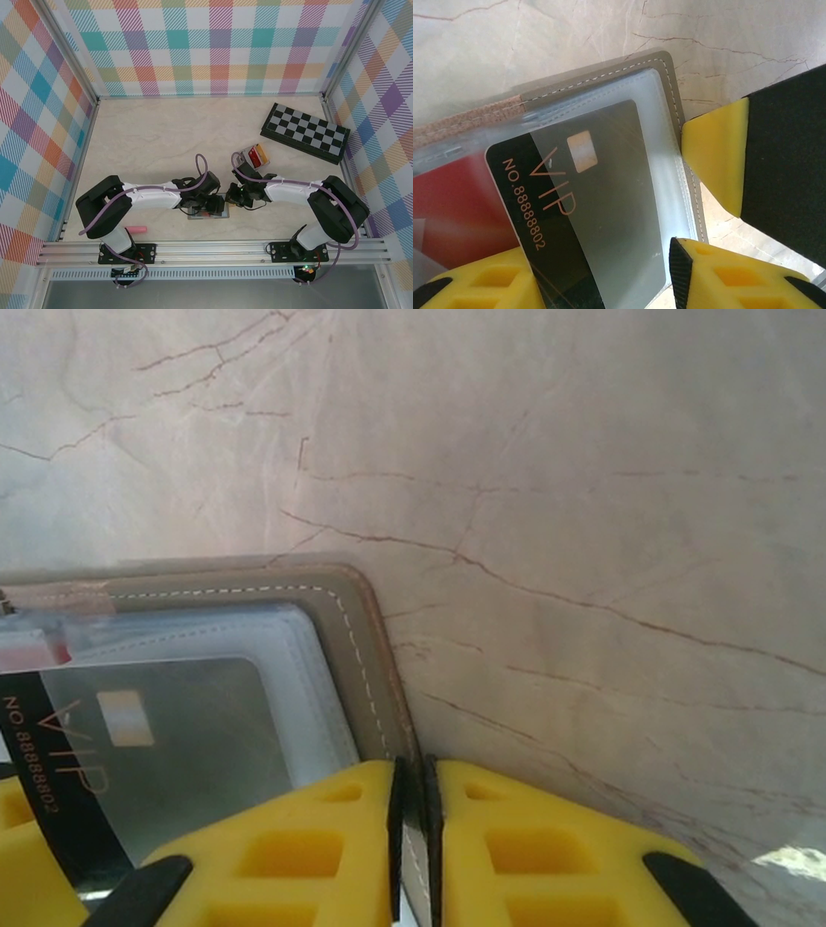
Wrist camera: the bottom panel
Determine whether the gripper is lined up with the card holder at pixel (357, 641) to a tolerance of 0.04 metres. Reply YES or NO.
YES
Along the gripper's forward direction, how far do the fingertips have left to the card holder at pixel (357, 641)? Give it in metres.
0.006 metres
